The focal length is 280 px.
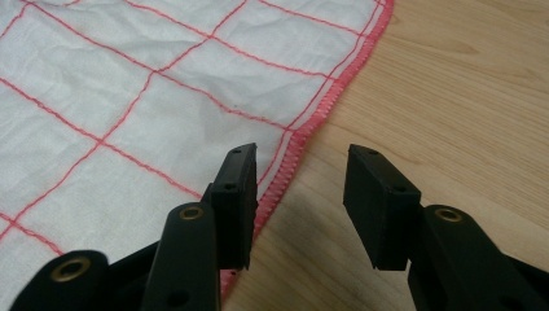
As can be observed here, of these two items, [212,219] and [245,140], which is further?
[245,140]

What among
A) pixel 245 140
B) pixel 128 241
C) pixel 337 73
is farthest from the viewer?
pixel 337 73

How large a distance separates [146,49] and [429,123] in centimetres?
16.7

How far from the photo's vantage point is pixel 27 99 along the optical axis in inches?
5.96

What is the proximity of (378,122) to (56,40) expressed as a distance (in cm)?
19.8

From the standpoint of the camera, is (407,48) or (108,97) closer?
(108,97)

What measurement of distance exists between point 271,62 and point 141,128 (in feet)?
0.27

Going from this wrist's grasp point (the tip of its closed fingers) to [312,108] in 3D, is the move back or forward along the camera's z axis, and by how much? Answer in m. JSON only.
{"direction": "forward", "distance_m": 0.039}

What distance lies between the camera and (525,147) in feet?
0.47

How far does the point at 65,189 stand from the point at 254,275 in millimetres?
95

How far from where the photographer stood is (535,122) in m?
0.15

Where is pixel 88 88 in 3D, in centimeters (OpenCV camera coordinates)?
(-10.3, -3.7, 15.5)

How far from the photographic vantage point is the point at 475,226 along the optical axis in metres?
0.06

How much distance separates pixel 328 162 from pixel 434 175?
5.1 cm

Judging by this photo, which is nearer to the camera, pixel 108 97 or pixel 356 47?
pixel 108 97

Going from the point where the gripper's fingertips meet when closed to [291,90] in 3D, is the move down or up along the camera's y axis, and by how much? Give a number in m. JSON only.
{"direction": "up", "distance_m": 0.043}

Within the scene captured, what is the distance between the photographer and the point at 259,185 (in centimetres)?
13.1

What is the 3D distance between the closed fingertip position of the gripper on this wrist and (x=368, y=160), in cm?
3.4

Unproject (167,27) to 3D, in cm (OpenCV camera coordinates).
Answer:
(-6.8, -8.1, 17.8)

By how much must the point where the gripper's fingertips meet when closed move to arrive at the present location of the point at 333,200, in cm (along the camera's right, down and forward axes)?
(1.8, 1.4, 1.6)

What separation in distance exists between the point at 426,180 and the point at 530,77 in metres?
0.10

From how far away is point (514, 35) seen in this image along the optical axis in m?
0.18

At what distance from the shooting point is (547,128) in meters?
0.15

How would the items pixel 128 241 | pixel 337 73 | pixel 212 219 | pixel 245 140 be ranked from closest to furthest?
pixel 212 219, pixel 128 241, pixel 245 140, pixel 337 73

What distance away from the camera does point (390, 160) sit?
5.42 inches

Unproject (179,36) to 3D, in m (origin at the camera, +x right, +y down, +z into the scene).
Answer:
(-0.059, -0.074, 0.175)

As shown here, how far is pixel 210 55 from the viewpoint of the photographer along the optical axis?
168 millimetres
